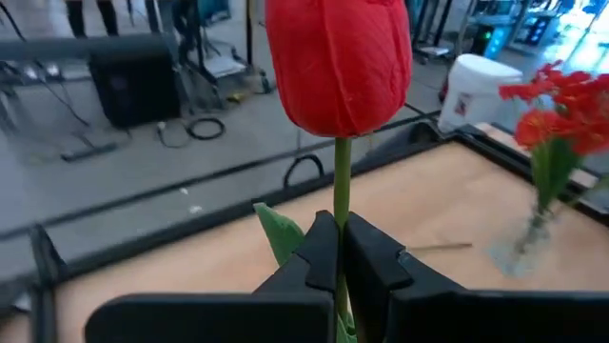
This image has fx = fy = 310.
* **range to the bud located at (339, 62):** 8cm
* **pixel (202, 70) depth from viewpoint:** 296cm
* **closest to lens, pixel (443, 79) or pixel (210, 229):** pixel (210, 229)
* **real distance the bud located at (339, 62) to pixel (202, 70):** 320cm
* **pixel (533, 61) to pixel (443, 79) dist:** 166cm
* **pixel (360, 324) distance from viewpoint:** 8cm
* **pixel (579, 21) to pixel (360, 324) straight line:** 613cm
